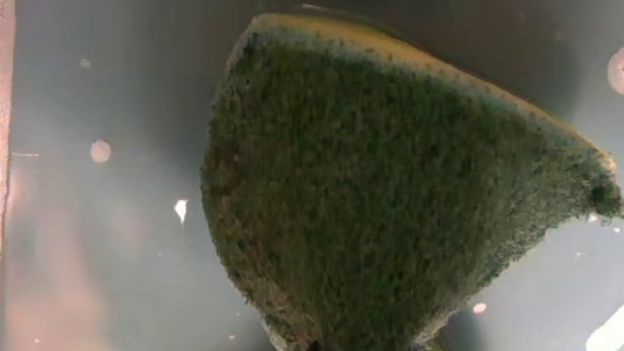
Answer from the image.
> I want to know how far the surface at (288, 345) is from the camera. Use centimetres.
About 9.1 centimeters
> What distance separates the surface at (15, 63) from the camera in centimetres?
About 9.8 centimeters
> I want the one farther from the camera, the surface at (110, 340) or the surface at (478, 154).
The surface at (110, 340)
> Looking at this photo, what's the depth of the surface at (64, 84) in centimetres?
About 9.9 centimeters
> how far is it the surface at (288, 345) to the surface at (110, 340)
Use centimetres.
About 5.0 centimeters
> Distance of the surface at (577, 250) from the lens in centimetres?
About 11.1 centimeters
